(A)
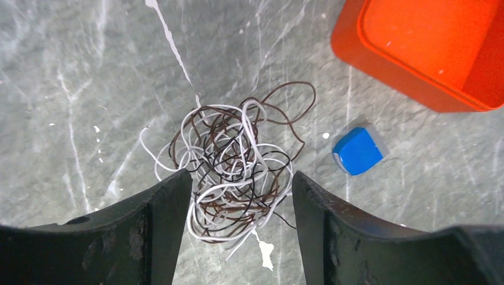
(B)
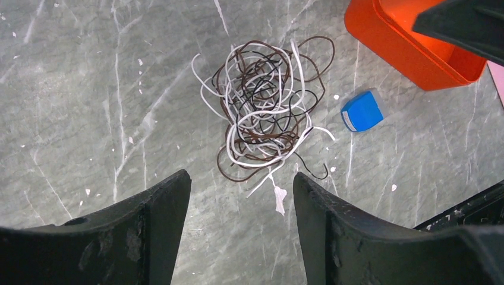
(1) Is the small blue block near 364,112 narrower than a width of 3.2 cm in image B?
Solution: Nope
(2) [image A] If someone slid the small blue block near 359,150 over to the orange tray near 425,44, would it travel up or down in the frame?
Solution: Up
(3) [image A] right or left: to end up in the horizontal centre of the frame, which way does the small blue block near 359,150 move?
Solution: Left
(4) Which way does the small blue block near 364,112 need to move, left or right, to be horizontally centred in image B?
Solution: Left
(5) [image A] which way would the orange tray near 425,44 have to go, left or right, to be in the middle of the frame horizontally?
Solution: Left
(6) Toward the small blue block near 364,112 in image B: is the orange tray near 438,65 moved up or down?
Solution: Down
